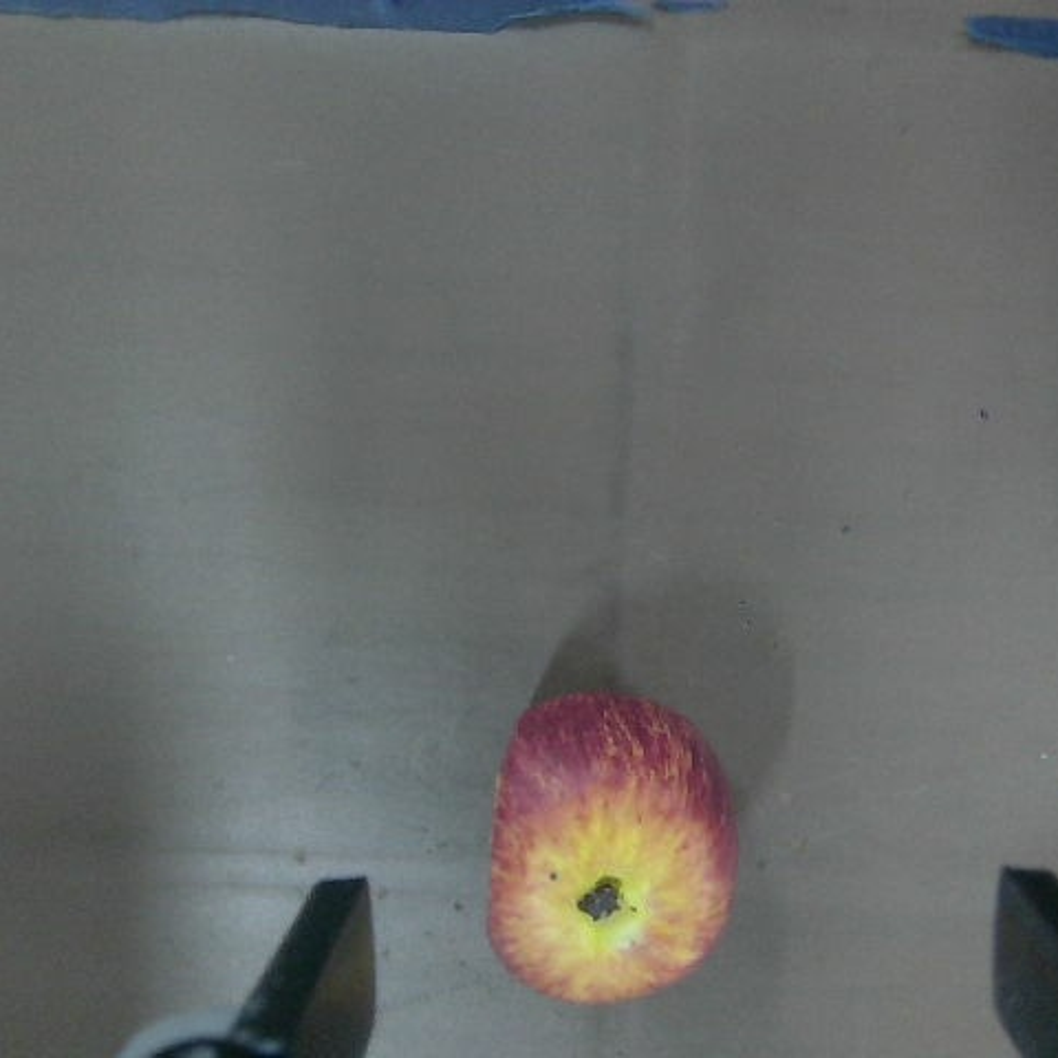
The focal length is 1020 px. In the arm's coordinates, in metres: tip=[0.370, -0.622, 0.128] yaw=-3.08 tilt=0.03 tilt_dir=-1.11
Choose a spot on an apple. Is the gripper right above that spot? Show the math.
Apple: pixel (613, 849)
Where the gripper would land: (659, 762)
Error right in the image ~ -0.011 m
Error up in the image ~ -0.017 m
Image right, in the arm's axes = (cos(yaw), sin(yaw)) = (cos(-3.08), sin(-3.08)) = (-0.998, -0.062)
Image up, in the arm's axes = (-sin(yaw), cos(yaw)) = (0.062, -0.998)
Move = error right * image right + error up * image up = -0.011 * (-0.998, -0.062) + (-0.017) * (0.062, -0.998) = (0.010, 0.018) m
New position = tip + move = (0.370, -0.622) + (0.010, 0.018) = (0.380, -0.604) m
Distance to move = sqrt(0.010**2 + 0.018**2) = 0.021 m
Lined up (within 0.02 m)? 0.021 >= 0.02, so no
